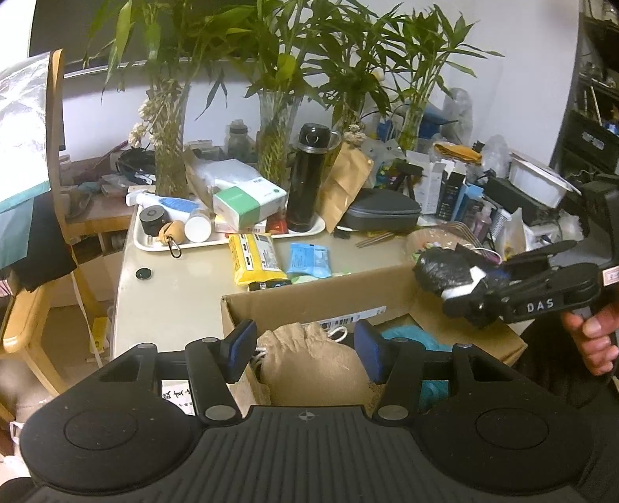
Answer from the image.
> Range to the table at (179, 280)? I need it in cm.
47.8 centimeters
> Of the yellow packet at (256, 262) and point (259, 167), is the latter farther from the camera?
yes
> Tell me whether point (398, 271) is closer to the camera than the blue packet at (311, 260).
yes
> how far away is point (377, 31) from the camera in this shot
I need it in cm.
56.9 centimeters
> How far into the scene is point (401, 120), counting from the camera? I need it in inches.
45.6 inches
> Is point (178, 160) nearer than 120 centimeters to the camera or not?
yes
